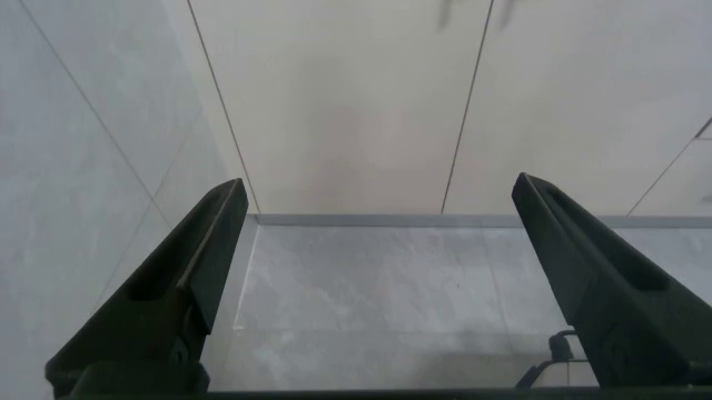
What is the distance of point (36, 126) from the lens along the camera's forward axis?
292 millimetres

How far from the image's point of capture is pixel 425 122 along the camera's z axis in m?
0.577

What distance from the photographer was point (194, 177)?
54.9cm

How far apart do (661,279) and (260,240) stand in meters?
0.783

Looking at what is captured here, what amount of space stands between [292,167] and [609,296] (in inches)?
23.42

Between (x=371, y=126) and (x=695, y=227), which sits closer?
(x=371, y=126)

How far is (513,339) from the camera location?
698mm

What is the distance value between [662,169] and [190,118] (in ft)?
2.682

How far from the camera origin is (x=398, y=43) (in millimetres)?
484

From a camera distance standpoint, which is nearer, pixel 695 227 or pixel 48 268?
pixel 48 268

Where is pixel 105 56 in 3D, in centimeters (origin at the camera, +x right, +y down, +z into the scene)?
(-25.1, -14.7, 35.9)

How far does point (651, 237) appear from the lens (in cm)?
84.7

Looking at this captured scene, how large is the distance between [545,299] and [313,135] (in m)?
0.577

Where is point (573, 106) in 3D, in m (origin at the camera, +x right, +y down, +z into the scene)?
(0.337, -0.150, 0.554)

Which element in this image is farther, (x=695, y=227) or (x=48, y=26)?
(x=695, y=227)

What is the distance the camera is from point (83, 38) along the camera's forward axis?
0.334 m

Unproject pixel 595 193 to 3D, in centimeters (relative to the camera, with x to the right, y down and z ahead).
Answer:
(47.0, -1.8, 70.1)

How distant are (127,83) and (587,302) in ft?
1.503

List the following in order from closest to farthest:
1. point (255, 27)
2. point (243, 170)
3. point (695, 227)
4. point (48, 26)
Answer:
point (48, 26)
point (255, 27)
point (243, 170)
point (695, 227)

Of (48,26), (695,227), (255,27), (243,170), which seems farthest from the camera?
(695,227)

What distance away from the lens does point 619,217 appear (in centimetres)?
75.9

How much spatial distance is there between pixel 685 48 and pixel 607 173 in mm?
236

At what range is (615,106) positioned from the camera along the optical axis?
0.555 m
